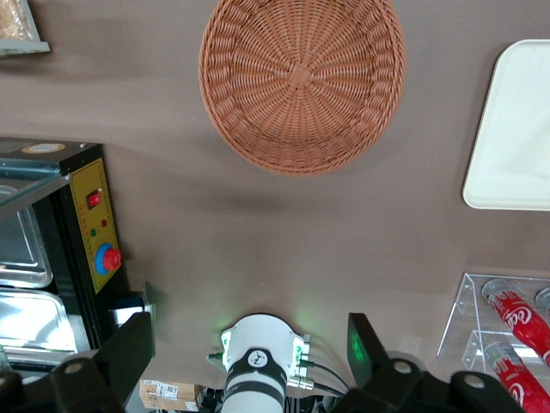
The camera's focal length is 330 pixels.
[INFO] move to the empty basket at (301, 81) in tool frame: right by 5.1 centimeters, up by 19.1 centimeters and forward by 38.9 centimeters
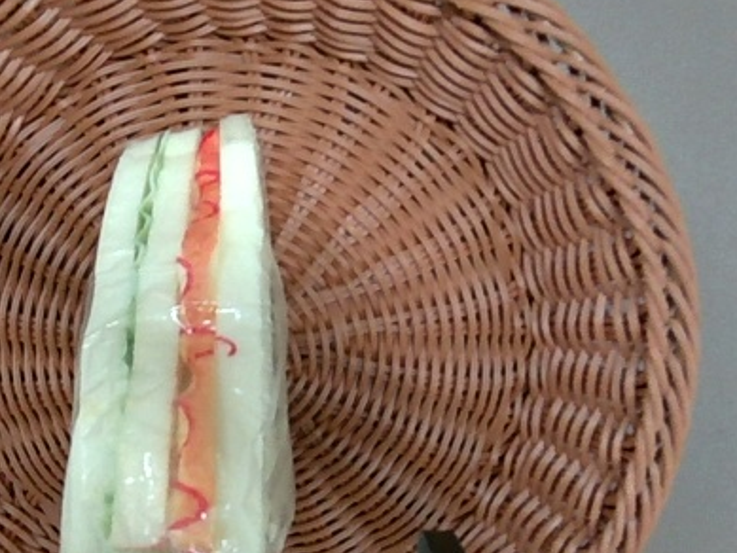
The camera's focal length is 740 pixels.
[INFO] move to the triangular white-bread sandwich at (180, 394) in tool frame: left by 0.8 centimeters, up by 2.6 centimeters and forward by 2.8 centimeters
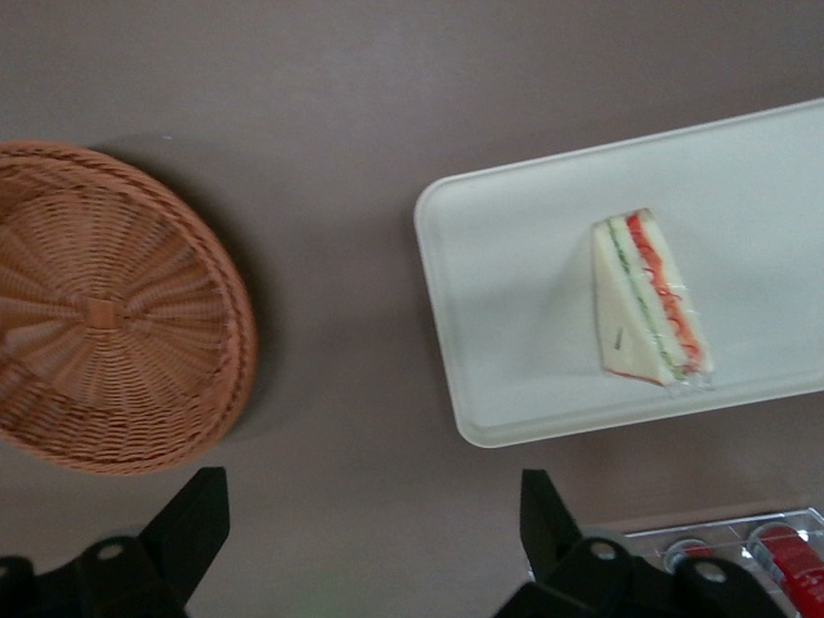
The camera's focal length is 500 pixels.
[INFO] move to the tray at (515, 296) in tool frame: right by 10.4 centimeters, up by 2.1 centimeters and forward by 29.4 centimeters
